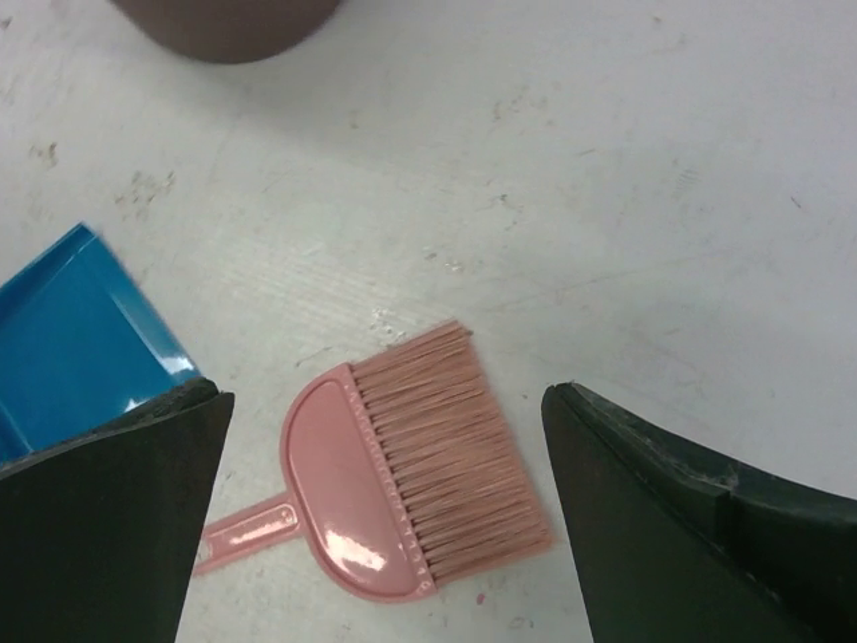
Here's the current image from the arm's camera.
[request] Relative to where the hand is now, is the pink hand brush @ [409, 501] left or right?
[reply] right
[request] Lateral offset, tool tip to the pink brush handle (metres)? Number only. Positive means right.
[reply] -0.065
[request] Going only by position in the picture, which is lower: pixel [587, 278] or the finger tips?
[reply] the finger tips
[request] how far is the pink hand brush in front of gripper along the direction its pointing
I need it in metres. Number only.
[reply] 0.036
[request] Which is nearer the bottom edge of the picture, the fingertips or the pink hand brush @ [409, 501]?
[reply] the pink hand brush @ [409, 501]
